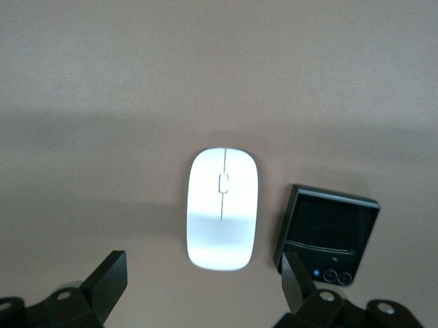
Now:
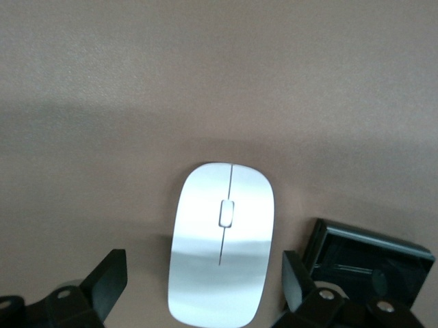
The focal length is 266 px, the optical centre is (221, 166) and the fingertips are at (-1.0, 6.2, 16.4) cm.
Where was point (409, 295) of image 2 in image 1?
[363, 236]
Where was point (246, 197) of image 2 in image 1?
[237, 171]
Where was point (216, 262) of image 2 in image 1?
[219, 219]
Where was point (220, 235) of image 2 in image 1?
[219, 199]
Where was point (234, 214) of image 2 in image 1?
[229, 184]
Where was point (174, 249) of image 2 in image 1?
[189, 213]
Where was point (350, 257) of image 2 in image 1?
[317, 209]
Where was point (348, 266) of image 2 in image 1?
[315, 217]
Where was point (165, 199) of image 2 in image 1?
[179, 178]
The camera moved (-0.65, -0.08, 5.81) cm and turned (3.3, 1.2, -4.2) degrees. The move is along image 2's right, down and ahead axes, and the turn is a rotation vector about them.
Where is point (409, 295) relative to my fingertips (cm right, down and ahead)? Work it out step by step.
In image 1: (363, 236)
Lens distortion: small
Corrected for the turn = (363, 236) rotated by (-3.3, -1.2, 4.2) degrees = (352, 262)
Shift in x = 352 - 409 = -57 px
Pixels from centre = 352 - 221 = 131 px
Depth = (focal length * move right - pixels from centre * move ahead) / shift = (266 * (-0.65) - 131 * 5.81) / (-57) = (-172.9 - 761.11) / (-57) = -934.01 / (-57) = 16.4 cm
Right of the camera = (x - centre x) * depth / focal length = (409 - 221) * 16.4 / 266 = 11.6 cm
Down from the camera = (y - centre y) * depth / focal length = (295 - 166) * 16.4 / 266 = 8.0 cm
From the fingertips = (right, down, depth) - fingertips = (11.6, 8.0, 16.4) - (-1.0, 6.2, 16.4) = (12.6, 1.8, 0.0) cm
Between the fingers? no
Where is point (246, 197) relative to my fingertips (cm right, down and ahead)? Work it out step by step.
In image 1: (237, 171)
Lens distortion: small, but the point shifts too little to triangulate reliably
Depth by eye ~ 14.6 cm
Right of the camera = (x - centre x) * depth / focal length = (246 - 221) * 14.6 / 266 = 1.4 cm
Down from the camera = (y - centre y) * depth / focal length = (197 - 166) * 14.6 / 266 = 1.7 cm
From the fingertips = (right, down, depth) - fingertips = (1.4, 1.7, 14.6) - (-1.0, 6.2, 16.4) = (2.4, -4.5, -1.8) cm
Between the fingers? no
